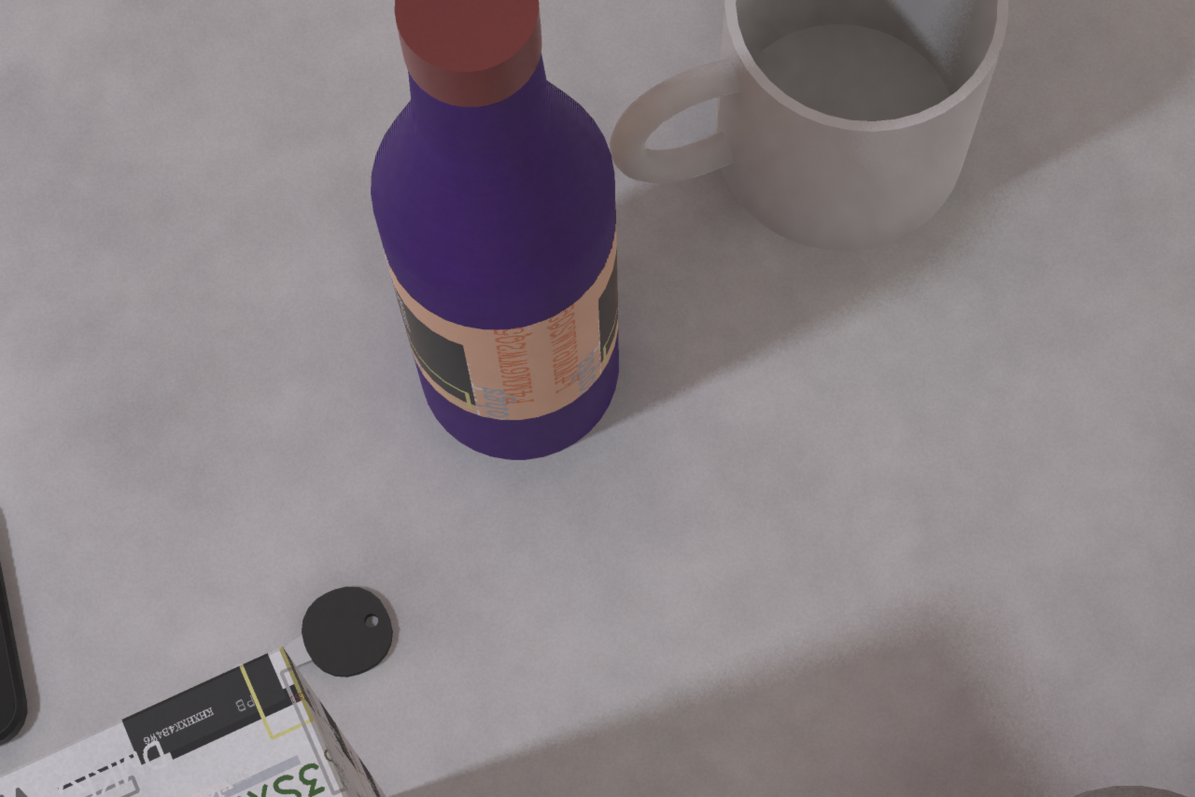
Prompt: Judging by the image, how wide do you think the key is (inches)?
Response: About 1.0 in.

Prompt: Depth check: which is nearer the camera, the bottle or the mug?
Response: The bottle.

Prompt: How far from the camera would you say the key is (inches)?
Response: About 26.7 in.

